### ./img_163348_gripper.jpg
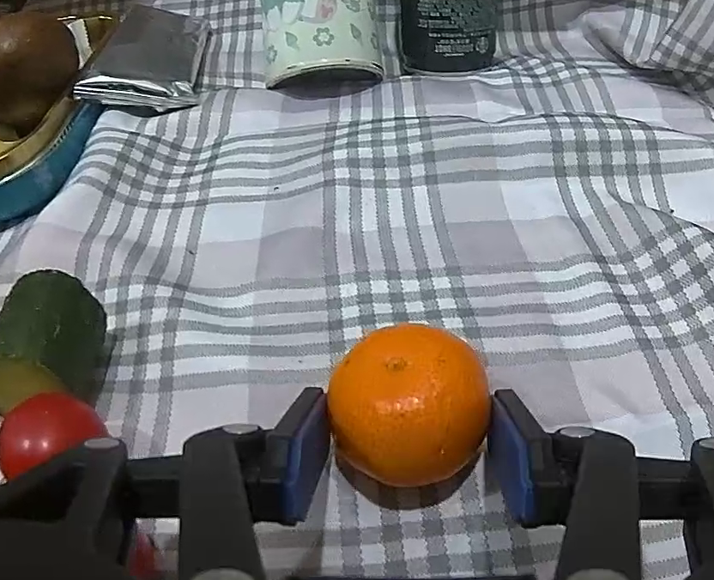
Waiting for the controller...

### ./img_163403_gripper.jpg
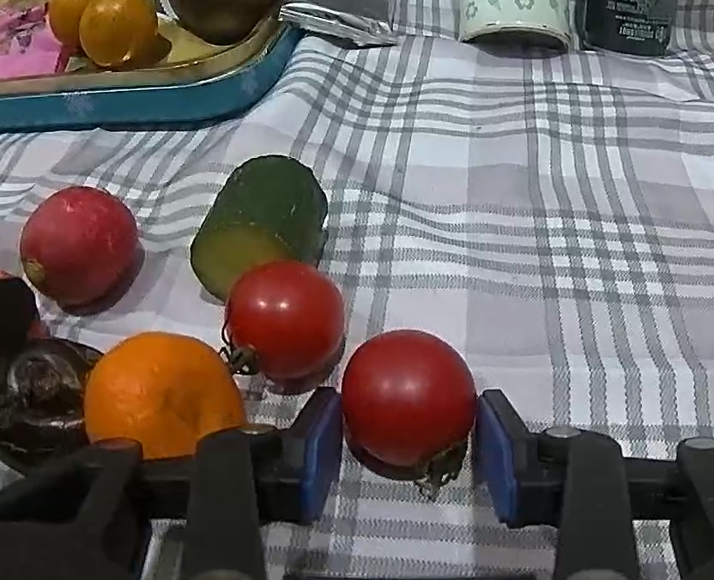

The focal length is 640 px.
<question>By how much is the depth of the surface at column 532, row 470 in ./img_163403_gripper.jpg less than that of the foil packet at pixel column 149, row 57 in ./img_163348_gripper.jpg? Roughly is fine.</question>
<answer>23 centimeters</answer>
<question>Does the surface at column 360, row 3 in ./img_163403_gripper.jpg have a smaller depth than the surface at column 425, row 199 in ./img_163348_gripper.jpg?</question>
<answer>no</answer>
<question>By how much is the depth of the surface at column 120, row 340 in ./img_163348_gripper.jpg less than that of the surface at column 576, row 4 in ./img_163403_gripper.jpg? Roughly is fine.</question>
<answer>14 centimeters</answer>
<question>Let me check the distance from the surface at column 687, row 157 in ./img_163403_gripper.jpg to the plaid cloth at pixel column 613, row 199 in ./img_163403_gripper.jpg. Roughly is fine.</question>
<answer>~6 centimeters</answer>
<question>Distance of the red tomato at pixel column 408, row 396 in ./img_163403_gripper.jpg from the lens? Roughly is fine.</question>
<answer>~13 centimeters</answer>
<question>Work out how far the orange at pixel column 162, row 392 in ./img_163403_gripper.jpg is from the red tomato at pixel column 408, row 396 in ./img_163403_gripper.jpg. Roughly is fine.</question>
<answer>~6 centimeters</answer>
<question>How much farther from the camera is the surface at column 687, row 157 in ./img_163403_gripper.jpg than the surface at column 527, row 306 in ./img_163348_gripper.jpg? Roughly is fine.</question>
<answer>5 centimeters</answer>
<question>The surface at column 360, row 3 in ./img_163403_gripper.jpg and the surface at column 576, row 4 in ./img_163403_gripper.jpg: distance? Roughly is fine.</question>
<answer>~13 centimeters</answer>
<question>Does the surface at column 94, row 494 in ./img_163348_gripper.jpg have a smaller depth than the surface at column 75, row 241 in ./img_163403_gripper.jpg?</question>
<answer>yes</answer>
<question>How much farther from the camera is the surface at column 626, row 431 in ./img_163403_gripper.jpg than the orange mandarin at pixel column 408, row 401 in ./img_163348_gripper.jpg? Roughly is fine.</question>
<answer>3 centimeters</answer>
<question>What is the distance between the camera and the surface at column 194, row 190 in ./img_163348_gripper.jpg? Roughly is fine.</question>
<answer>~27 centimeters</answer>
